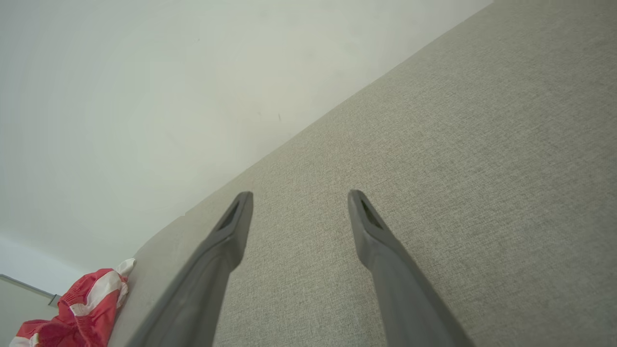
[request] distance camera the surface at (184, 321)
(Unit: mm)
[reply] About 58 millimeters
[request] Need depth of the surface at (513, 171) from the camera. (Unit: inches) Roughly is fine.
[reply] About 6 inches
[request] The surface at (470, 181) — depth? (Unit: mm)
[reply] About 175 millimeters
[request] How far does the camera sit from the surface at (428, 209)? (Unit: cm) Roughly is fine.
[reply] About 18 centimeters
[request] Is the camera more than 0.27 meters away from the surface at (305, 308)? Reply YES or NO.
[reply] NO
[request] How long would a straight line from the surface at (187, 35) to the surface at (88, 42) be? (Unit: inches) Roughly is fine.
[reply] About 9 inches
